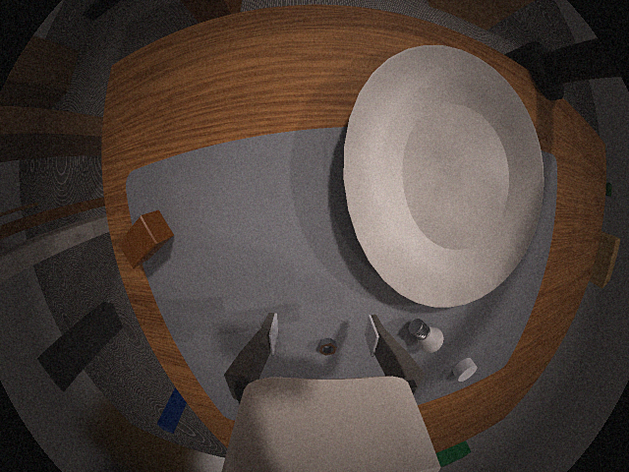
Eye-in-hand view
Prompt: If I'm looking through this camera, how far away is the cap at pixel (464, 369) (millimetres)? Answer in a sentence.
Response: The cap at pixel (464, 369) is at a depth of 206mm.

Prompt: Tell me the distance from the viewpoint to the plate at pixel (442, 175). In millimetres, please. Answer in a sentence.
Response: The z-distance from the camera to the plate at pixel (442, 175) is 151mm.

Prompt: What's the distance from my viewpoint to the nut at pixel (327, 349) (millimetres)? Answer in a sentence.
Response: Measured from the camera, the nut at pixel (327, 349) is 195mm away.

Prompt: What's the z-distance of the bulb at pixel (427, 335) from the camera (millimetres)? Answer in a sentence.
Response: The bulb at pixel (427, 335) is at a depth of 173mm.

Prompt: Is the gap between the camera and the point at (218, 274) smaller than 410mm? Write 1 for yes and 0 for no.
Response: 1

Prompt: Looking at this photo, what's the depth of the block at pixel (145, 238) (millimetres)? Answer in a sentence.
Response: From the viewpoint of this photo, the block at pixel (145, 238) is 135mm away.

